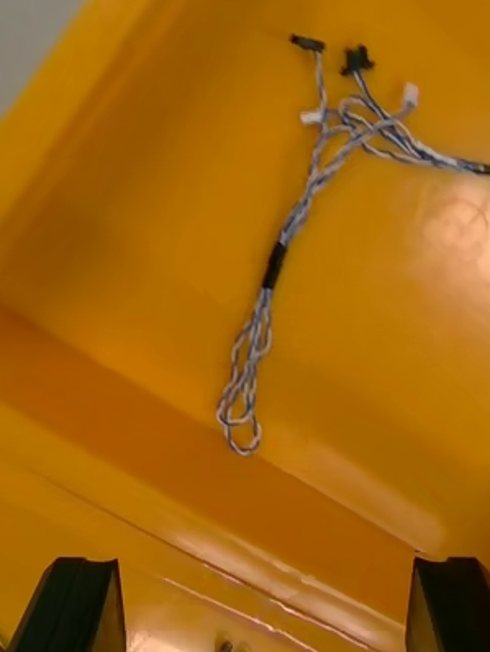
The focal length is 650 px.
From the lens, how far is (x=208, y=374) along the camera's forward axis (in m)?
0.289

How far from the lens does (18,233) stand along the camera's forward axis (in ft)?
0.772

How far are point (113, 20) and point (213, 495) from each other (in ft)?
0.601

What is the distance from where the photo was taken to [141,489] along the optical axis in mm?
237

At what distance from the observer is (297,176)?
266mm

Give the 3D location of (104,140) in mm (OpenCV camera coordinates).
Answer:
(-56, -74, 253)

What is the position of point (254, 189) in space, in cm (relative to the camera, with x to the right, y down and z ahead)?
(0.4, -5.7, 26.5)

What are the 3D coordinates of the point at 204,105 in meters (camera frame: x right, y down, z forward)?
(-0.016, -0.088, 0.252)

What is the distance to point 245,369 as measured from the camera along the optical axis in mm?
290

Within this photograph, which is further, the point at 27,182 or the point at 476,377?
the point at 476,377

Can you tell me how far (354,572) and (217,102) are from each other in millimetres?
209

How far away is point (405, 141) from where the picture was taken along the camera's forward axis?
266mm

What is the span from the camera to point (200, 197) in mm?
264

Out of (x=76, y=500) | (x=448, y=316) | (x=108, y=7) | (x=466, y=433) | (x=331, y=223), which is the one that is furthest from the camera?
(x=466, y=433)

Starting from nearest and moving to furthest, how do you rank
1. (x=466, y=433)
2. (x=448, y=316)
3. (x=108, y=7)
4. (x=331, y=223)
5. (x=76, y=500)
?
1. (x=108, y=7)
2. (x=76, y=500)
3. (x=331, y=223)
4. (x=448, y=316)
5. (x=466, y=433)

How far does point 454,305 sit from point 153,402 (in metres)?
0.143

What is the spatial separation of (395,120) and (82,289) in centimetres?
14.8

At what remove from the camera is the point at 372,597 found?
0.919 feet

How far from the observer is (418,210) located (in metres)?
0.278

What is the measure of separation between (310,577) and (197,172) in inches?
6.56

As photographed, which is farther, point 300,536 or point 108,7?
point 300,536

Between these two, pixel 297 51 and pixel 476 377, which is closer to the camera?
pixel 297 51

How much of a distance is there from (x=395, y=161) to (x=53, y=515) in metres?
0.191
